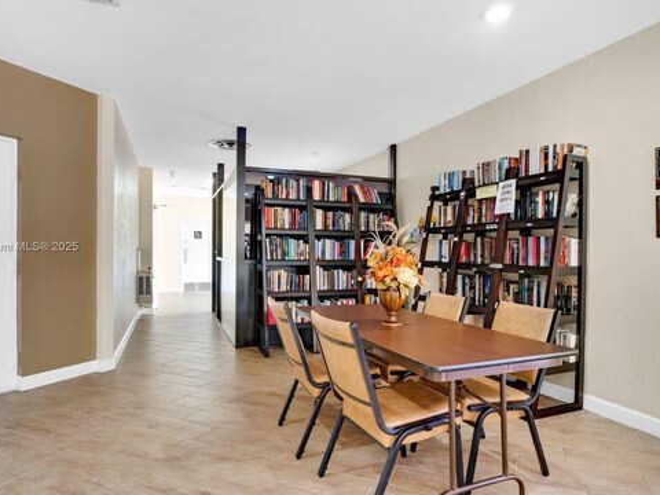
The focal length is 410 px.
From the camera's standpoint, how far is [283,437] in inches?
106

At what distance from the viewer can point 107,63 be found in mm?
3488

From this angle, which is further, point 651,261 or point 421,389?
point 651,261

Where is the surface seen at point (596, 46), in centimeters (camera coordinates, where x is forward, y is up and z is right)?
(302, 150, 198)

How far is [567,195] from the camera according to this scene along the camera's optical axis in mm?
3031

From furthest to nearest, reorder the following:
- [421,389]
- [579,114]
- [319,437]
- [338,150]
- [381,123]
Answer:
1. [338,150]
2. [381,123]
3. [579,114]
4. [319,437]
5. [421,389]

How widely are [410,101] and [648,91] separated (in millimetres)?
2016

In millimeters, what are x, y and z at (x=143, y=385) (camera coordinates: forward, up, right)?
(3780, -1242, -1669)

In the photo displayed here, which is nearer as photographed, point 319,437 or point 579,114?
point 319,437

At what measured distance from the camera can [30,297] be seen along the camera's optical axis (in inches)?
147

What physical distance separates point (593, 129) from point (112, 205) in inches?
174

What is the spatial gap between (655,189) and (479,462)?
2148 millimetres

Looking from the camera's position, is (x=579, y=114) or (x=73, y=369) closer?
(x=579, y=114)

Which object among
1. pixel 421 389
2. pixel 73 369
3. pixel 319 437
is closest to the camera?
pixel 421 389

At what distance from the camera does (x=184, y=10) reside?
2.69 meters

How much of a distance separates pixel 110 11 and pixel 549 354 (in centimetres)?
325

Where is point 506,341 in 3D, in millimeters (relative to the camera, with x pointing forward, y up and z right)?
(2090, -481, 904)

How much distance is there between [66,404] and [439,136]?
4513 mm

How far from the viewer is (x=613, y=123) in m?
3.00

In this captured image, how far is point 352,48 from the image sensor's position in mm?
3160

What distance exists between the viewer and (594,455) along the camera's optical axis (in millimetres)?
2436

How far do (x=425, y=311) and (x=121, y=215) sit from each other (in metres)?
3.84

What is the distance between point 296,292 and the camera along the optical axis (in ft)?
16.8
